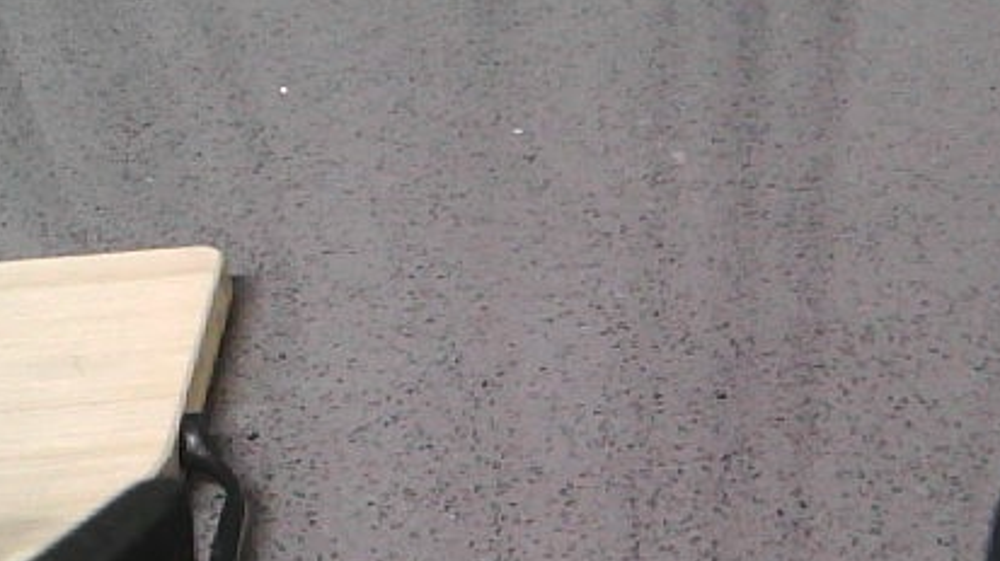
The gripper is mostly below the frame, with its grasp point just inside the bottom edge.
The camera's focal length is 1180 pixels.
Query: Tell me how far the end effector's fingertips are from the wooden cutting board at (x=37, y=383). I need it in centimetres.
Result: 30.9 centimetres
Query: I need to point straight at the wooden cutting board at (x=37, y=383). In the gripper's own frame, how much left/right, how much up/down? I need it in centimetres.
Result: left: 17.4 centimetres and down: 10.2 centimetres
